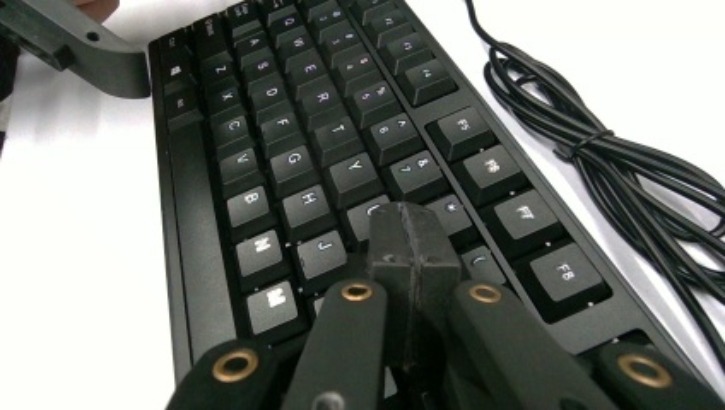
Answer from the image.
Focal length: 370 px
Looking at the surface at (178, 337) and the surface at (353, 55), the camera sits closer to the surface at (178, 337).
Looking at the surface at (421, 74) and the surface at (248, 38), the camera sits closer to the surface at (421, 74).
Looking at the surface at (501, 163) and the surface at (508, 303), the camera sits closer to the surface at (508, 303).
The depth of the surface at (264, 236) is 12 centimetres.
